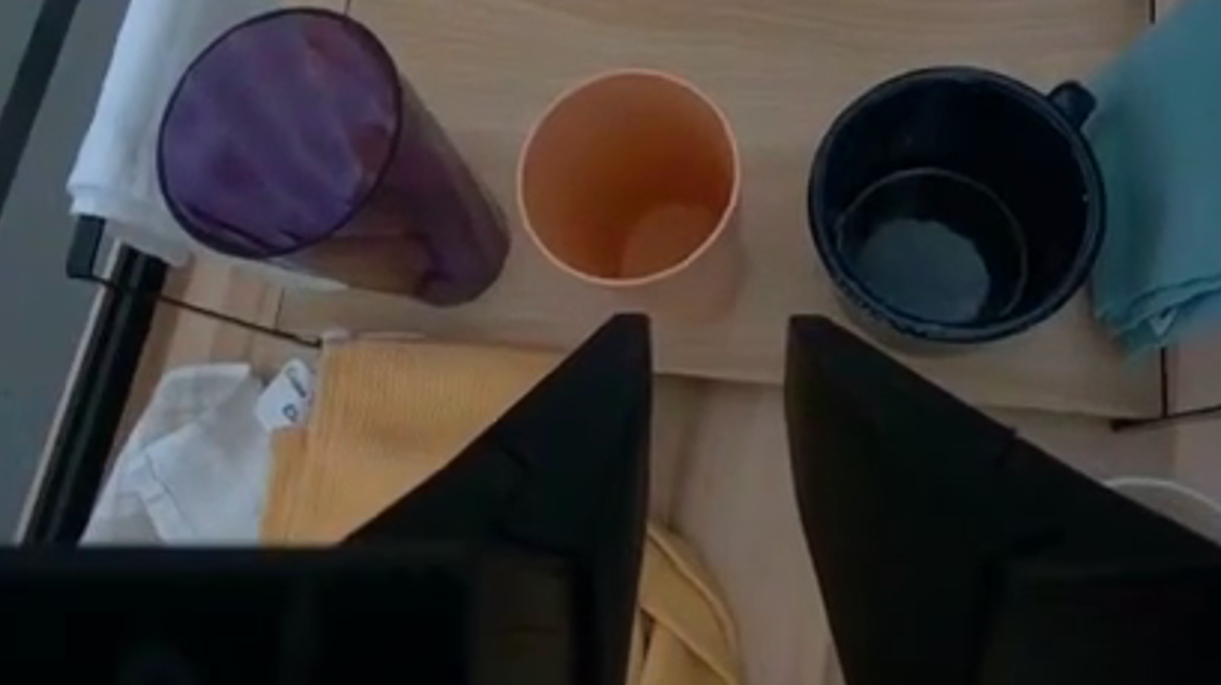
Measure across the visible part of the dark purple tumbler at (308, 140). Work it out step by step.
Real size: about 12.1 cm
Opposite edges: (170, 104), (480, 185)
Size in the image = sqrt((480 - 170)^2 + (185 - 104)^2) = 320 px
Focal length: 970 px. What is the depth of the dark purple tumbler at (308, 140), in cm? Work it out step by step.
Depth = focal length * real size / size in the image = 970 * 12.1 / 320 = 36.7 cm
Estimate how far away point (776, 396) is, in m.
0.46
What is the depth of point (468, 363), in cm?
44.1
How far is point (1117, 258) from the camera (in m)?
0.37
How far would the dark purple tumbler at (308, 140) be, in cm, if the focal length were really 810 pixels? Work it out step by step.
Depth = focal length * real size / size in the image = 810 * 12.1 / 320 = 30.6 cm
